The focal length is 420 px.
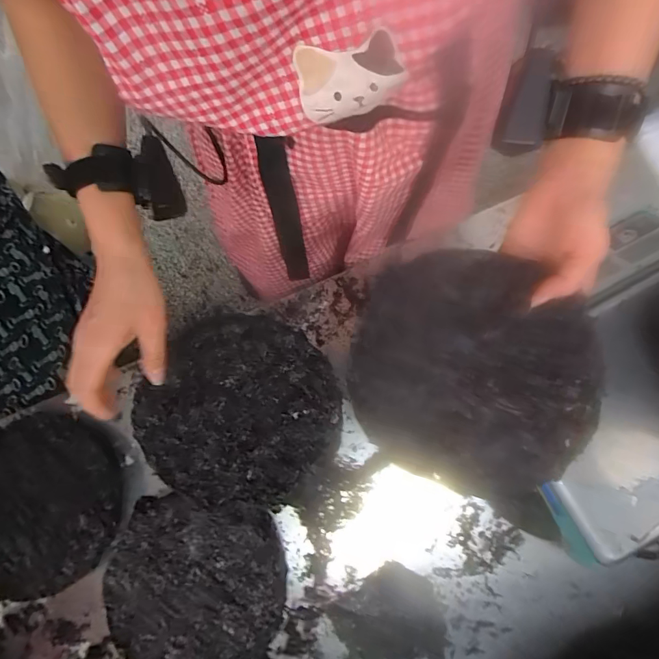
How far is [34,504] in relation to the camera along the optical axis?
1.669ft

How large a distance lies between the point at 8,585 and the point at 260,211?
1.713 feet

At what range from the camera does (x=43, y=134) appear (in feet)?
4.298

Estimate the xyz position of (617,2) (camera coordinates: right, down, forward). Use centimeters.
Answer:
(19.6, -22.3, 28.7)

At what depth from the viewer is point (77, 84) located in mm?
315

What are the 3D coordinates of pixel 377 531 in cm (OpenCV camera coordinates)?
(6.1, 25.5, 53.4)

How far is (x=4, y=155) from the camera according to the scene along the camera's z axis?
4.179 feet

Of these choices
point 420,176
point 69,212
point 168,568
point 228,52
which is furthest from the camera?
point 69,212

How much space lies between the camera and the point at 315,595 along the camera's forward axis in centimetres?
52.3

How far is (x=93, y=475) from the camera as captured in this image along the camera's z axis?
0.521 m

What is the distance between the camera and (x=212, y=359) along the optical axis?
1.512 feet

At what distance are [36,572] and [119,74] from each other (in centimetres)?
54.5

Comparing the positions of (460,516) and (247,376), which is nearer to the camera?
(247,376)

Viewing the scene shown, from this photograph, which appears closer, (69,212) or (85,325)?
(85,325)

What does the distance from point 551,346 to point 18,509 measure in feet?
2.002

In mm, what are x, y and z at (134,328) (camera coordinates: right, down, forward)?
(-159, -1, 345)

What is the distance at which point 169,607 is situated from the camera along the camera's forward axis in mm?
482

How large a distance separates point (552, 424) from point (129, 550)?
1.545ft

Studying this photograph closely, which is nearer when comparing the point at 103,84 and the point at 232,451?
the point at 103,84

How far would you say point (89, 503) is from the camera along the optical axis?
0.509m

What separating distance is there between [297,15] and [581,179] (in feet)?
0.752

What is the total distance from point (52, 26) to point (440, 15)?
27.5 cm

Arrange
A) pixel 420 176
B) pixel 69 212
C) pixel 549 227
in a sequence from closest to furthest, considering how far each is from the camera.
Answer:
pixel 549 227, pixel 420 176, pixel 69 212
